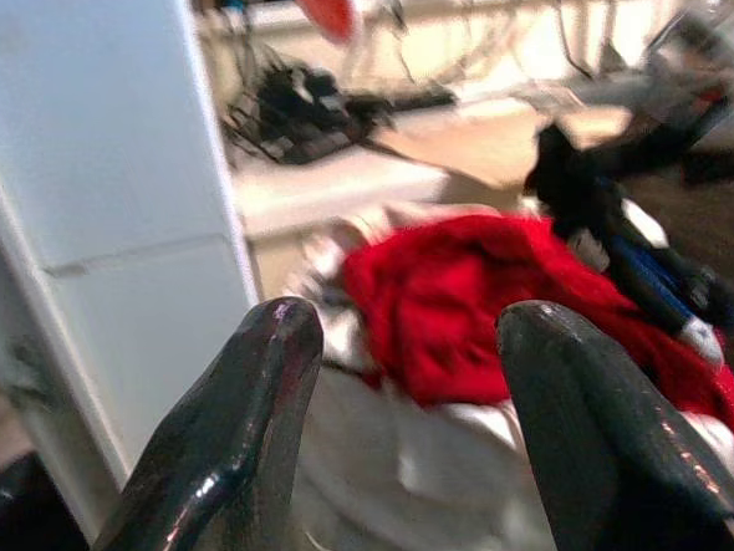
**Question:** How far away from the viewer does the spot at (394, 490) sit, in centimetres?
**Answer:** 36.1 centimetres

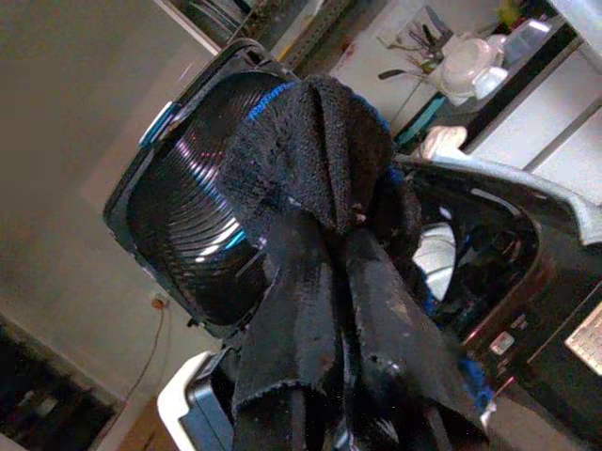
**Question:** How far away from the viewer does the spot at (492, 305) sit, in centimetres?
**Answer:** 34.4 centimetres

